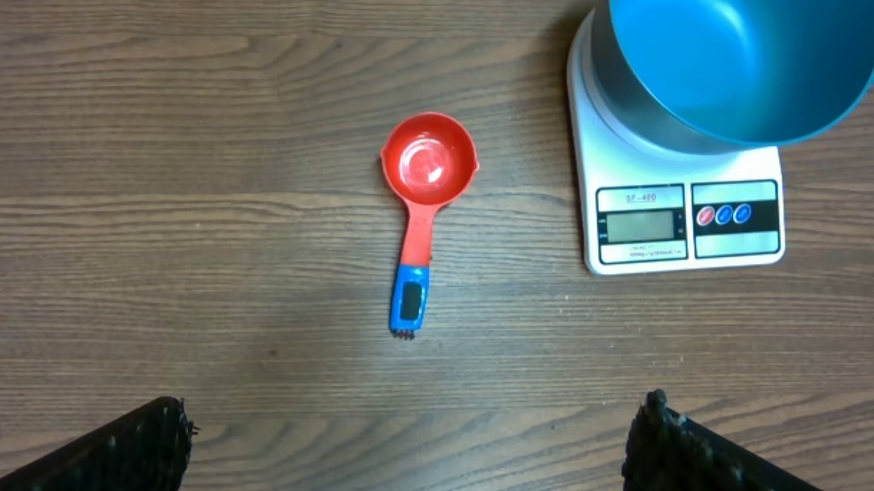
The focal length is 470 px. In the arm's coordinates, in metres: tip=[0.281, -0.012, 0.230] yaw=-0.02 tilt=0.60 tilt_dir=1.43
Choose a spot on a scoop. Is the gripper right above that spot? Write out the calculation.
Scoop: at (429, 152)
Spot straight below the gripper: (387, 354)
Gap right in the image: about 0.028 m
Gap up in the image: about 0.144 m
Image right, in the arm's axes = (cos(yaw), sin(yaw)) = (cos(-0.02), sin(-0.02)) = (1.000, -0.020)
Image up, in the arm's axes = (-sin(yaw), cos(yaw)) = (0.020, 1.000)
Move = gap right * image right + gap up * image up = 0.028 * (1.000, -0.020) + 0.144 * (0.020, 1.000) = (0.031, 0.143) m
Target = tip + move = (0.281, -0.012) + (0.031, 0.143) = (0.312, 0.131) m
Distance to move = sqrt(0.031^2 + 0.143^2) = 0.146 m
Lined up (within 0.02 m)? 0.146 >= 0.02, so no
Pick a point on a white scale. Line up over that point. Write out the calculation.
White scale: at (683, 210)
Spot straight below the gripper: (387, 354)
Gap right in the image: about 0.214 m
Gap up in the image: about 0.105 m
Image right, in the arm's axes = (cos(yaw), sin(yaw)) = (cos(-0.02), sin(-0.02)) = (1.000, -0.020)
Image up, in the arm's axes = (-sin(yaw), cos(yaw)) = (0.020, 1.000)
Move = gap right * image right + gap up * image up = 0.214 * (1.000, -0.020) + 0.105 * (0.020, 1.000) = (0.216, 0.101) m
Target = tip + move = (0.281, -0.012) + (0.216, 0.101) = (0.497, 0.089) m
Distance to move = sqrt(0.216^2 + 0.101^2) = 0.238 m
Lined up before moving (within 0.02 m)? 0.238 >= 0.02, so no
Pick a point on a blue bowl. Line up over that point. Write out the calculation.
Blue bowl: at (732, 73)
Spot straight below the gripper: (387, 354)
Gap right in the image: about 0.244 m
Gap up in the image: about 0.202 m
Image right, in the arm's axes = (cos(yaw), sin(yaw)) = (cos(-0.02), sin(-0.02)) = (1.000, -0.020)
Image up, in the arm's axes = (-sin(yaw), cos(yaw)) = (0.020, 1.000)
Move = gap right * image right + gap up * image up = 0.244 * (1.000, -0.020) + 0.202 * (0.020, 1.000) = (0.248, 0.197) m
Target = tip + move = (0.281, -0.012) + (0.248, 0.197) = (0.529, 0.185) m
Distance to move = sqrt(0.248^2 + 0.197^2) = 0.317 m
Lined up before moving (within 0.02 m)? 0.317 >= 0.02, so no
